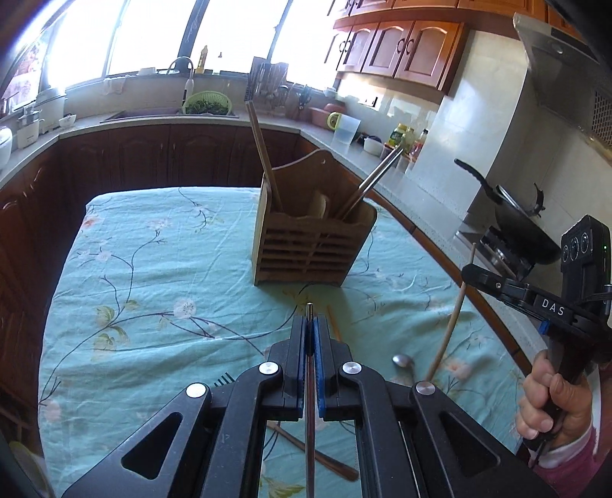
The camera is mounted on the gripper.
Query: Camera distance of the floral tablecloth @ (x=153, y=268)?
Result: 27.9 cm
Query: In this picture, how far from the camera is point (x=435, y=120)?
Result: 77.0 cm
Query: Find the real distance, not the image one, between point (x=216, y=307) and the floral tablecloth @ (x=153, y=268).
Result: 11.5 cm
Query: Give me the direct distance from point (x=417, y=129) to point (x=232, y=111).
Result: 108.0 cm
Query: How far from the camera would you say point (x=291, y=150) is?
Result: 122.2 cm
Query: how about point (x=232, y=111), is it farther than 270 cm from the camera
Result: No
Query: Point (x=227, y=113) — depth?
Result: 110.2 cm
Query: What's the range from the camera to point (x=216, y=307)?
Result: 27.1 cm
